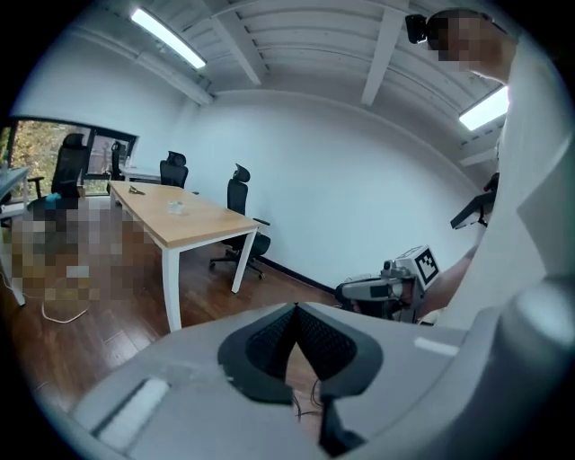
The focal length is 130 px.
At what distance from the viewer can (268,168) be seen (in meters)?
1.758

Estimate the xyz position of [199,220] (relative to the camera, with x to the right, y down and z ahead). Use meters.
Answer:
(-0.491, -0.064, 0.645)

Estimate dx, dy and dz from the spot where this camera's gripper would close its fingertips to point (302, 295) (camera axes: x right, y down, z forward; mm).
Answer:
(138, 734, 1495)

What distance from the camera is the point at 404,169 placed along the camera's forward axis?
4.540ft

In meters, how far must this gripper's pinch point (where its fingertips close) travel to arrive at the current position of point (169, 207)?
0.816

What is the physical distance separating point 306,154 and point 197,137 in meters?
2.104

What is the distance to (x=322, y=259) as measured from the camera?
1799 mm

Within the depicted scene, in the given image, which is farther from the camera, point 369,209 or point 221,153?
point 221,153

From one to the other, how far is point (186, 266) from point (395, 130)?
10.196ft

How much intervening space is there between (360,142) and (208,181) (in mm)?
2350

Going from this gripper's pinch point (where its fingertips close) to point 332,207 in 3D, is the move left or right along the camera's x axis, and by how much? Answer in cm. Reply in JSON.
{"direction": "right", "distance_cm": 53.0}

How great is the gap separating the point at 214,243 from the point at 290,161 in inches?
65.66

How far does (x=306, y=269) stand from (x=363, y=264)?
78.6 centimetres

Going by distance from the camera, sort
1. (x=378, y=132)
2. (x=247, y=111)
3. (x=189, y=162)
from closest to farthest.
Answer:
(x=378, y=132) < (x=247, y=111) < (x=189, y=162)

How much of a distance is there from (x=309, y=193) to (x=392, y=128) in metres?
1.512

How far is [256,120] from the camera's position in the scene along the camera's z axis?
5.501 feet

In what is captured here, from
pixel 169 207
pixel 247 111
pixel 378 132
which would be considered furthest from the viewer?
pixel 247 111

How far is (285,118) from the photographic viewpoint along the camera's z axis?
1.595 m

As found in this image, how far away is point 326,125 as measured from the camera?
150.8cm

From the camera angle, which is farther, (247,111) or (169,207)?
(247,111)

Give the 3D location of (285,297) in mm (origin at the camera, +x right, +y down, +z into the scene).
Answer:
(-62, 743, 1447)

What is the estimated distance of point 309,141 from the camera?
159.1 cm

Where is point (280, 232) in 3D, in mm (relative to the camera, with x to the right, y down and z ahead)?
(-137, -3, 1862)

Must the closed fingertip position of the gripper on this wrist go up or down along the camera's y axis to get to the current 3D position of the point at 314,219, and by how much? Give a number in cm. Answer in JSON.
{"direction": "up", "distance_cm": 22.0}

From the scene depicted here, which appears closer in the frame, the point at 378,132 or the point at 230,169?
the point at 378,132

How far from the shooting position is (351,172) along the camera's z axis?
154.9 cm

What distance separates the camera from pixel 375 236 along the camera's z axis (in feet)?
5.277
